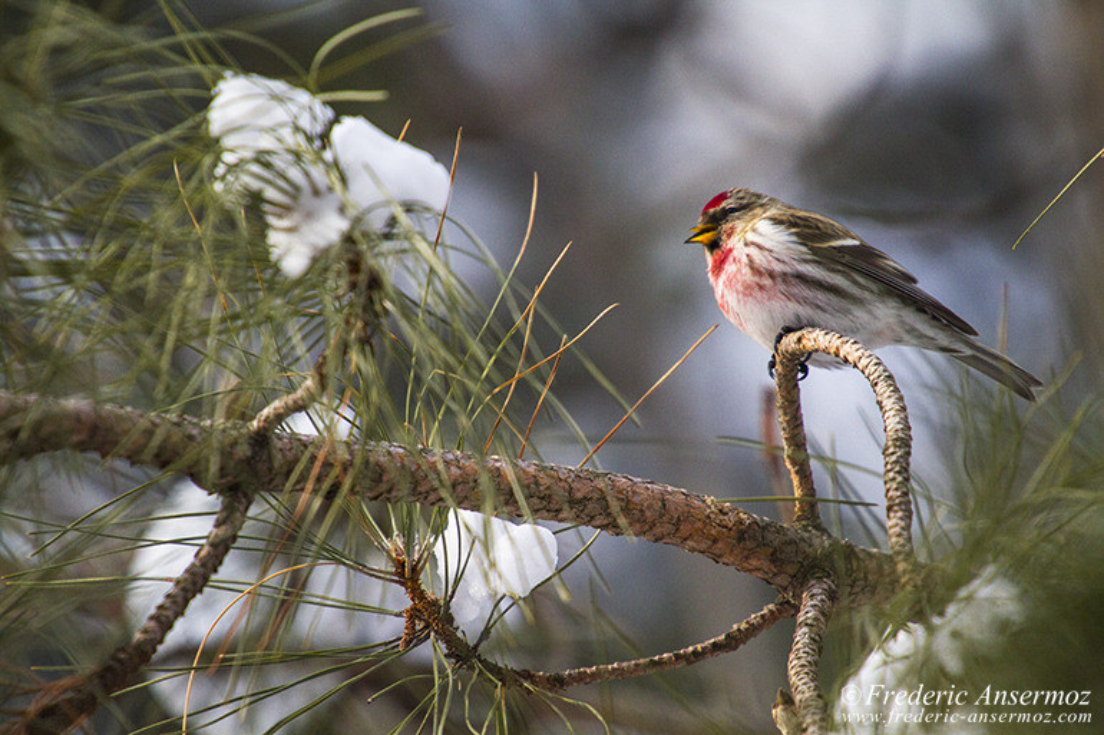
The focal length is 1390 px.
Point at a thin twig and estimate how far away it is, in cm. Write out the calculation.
Location: (670, 656)
Edges: (524, 679), (796, 608)
Apparent span = √((796 − 524)² + (679 − 608)²) = 281 px
Actual span ≈ 9.5 cm
Depth = focal length × actual span ÷ apparent span = 1390 × 9.5 ÷ 281 = 47.0 cm
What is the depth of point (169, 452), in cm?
41.6
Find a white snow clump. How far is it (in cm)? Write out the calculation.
Location: (313, 166)
Edges: (207, 121), (442, 209)
Apparent span = √((442 − 207)² + (209 − 121)²) = 251 px
Actual span ≈ 7.6 cm
Depth = focal length × actual span ÷ apparent span = 1390 × 7.6 ÷ 251 = 42.1 cm
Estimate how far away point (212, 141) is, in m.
0.415
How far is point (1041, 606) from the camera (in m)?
0.386
